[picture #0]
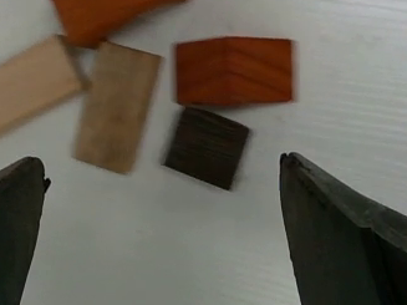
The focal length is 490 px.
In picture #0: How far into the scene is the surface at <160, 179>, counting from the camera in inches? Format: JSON {"estimate_in": 9.8}
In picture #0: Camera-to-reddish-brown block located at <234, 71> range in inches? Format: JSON {"estimate_in": 8.2}
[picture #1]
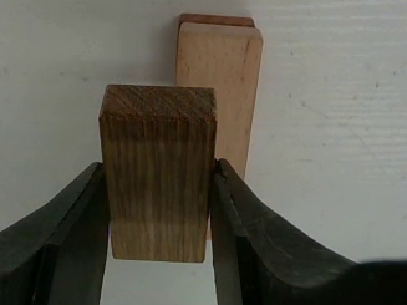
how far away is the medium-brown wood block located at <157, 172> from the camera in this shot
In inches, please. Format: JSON {"estimate_in": 5.3}
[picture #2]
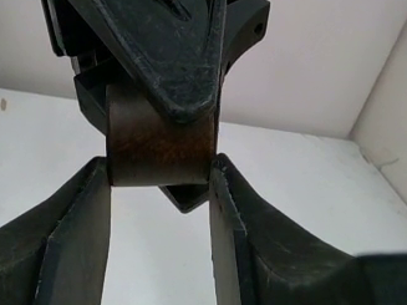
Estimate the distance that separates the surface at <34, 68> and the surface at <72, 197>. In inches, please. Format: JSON {"estimate_in": 28.6}
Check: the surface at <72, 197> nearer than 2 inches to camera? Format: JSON {"estimate": false}
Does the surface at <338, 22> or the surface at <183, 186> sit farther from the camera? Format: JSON {"estimate": "surface at <338, 22>"}
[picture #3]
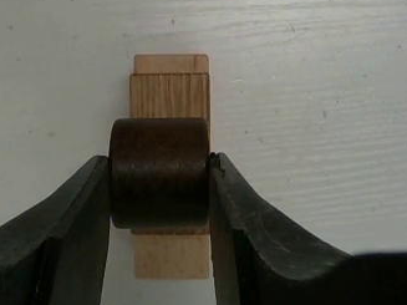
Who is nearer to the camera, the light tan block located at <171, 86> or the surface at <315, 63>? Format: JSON {"estimate": "light tan block located at <171, 86>"}
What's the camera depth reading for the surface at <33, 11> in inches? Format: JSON {"estimate_in": 8.6}
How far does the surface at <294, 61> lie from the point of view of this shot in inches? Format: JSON {"estimate_in": 8.8}
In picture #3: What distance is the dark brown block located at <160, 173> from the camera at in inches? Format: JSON {"estimate_in": 5.8}
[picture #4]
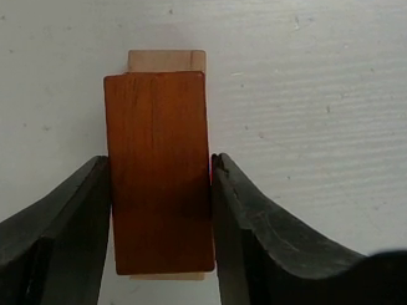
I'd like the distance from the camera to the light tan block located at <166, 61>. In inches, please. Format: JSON {"estimate_in": 7.0}
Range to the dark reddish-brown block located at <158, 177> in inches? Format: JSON {"estimate_in": 5.6}
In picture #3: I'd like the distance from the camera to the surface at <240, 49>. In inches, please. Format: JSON {"estimate_in": 8.7}
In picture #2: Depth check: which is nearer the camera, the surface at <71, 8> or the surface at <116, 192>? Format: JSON {"estimate": "surface at <71, 8>"}
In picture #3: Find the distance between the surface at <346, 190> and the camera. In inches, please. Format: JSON {"estimate_in": 9.0}
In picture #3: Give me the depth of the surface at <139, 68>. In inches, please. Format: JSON {"estimate_in": 7.5}
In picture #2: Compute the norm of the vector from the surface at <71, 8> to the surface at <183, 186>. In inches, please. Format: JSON {"estimate_in": 3.1}
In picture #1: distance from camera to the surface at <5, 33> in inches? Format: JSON {"estimate_in": 7.9}
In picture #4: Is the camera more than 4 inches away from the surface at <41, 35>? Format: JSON {"estimate": true}
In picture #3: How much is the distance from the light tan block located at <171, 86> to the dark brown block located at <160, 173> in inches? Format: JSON {"estimate_in": 1.7}
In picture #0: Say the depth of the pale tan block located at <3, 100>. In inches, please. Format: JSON {"estimate_in": 9.4}
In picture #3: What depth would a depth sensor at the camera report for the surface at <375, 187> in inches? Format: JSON {"estimate_in": 9.0}
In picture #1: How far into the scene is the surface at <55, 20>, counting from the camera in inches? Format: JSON {"estimate_in": 7.8}
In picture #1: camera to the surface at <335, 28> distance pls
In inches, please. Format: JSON {"estimate_in": 7.7}
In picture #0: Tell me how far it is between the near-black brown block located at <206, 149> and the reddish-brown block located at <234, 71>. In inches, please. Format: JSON {"estimate_in": 1.5}
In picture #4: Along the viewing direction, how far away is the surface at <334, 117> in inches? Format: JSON {"estimate_in": 8.5}
